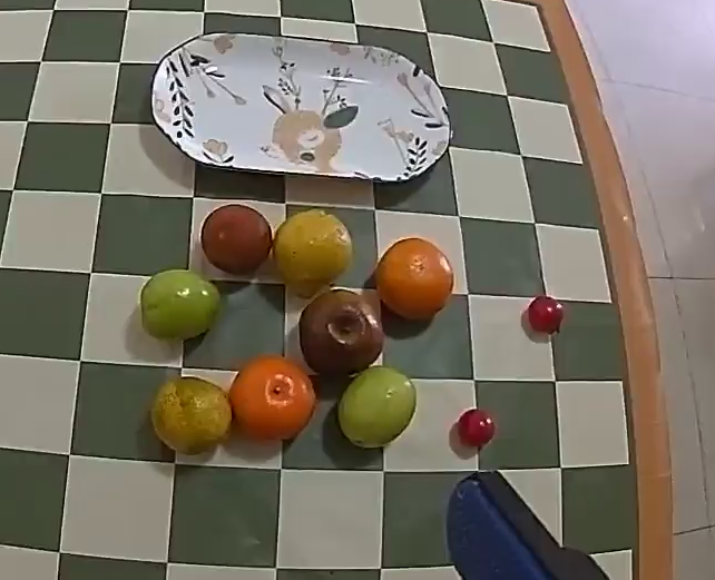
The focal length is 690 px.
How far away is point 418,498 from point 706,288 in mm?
1438

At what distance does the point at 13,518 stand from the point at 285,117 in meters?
0.426

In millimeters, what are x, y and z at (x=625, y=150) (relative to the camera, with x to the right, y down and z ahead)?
(755, -364, 1758)

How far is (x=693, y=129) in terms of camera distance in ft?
6.143

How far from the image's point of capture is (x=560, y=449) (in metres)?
0.574

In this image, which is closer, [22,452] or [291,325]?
[22,452]

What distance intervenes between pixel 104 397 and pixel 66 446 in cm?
4.9

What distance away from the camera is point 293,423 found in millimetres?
489

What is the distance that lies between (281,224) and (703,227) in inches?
62.15

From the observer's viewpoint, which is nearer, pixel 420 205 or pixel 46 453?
pixel 46 453

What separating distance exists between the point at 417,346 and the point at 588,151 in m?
0.311

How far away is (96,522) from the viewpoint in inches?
18.21

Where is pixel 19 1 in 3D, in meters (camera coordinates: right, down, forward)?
(-0.352, -0.320, 0.629)

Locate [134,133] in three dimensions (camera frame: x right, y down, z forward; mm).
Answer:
(-202, -146, 594)

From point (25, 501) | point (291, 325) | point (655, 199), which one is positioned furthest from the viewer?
point (655, 199)

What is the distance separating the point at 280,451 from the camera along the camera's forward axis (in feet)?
1.697

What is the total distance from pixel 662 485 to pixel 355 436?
1.032 ft

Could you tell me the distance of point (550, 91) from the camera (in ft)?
2.400

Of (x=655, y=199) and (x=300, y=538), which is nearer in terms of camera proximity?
(x=300, y=538)

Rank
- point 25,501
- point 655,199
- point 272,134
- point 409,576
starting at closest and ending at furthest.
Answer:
point 25,501 < point 409,576 < point 272,134 < point 655,199

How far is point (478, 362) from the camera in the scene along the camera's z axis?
1.920ft

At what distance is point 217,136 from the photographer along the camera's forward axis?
1.975ft

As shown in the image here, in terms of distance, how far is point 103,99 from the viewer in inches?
23.69
